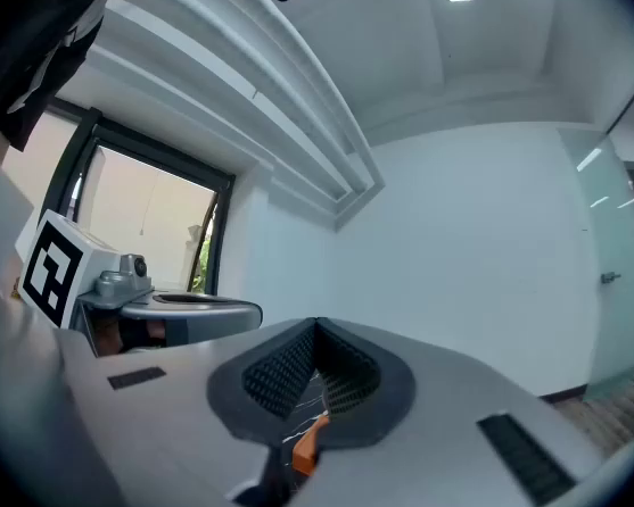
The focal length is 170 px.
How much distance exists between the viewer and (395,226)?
143.4 centimetres

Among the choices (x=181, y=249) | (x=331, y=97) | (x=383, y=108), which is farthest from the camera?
(x=383, y=108)

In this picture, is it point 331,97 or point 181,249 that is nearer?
point 331,97

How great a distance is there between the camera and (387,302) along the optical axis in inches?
53.90

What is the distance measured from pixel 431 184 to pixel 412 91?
1502 millimetres

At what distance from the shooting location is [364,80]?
152.0 centimetres

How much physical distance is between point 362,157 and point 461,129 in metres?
1.179

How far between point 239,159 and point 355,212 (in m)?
1.190

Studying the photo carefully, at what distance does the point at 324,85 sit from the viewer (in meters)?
0.629

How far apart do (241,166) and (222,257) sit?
1.893 ft

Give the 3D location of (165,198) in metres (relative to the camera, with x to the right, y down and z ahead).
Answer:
(-0.926, -0.316, 0.811)

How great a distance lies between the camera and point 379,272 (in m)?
1.457

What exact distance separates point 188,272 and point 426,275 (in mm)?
1754

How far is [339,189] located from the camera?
172.2 centimetres

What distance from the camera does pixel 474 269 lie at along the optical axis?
1.007m

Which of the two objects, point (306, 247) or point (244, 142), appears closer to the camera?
point (244, 142)

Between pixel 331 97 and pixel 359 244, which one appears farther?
pixel 359 244

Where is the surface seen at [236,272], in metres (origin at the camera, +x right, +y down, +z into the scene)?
(-0.418, 0.102, 0.844)

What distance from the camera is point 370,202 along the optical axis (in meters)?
1.621

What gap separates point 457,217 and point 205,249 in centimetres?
188.5

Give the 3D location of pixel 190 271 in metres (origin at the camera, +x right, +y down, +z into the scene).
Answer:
(-0.871, 0.137, 1.036)

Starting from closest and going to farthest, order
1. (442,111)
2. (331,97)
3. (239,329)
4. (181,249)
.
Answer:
(239,329) → (331,97) → (181,249) → (442,111)

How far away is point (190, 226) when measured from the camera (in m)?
0.979
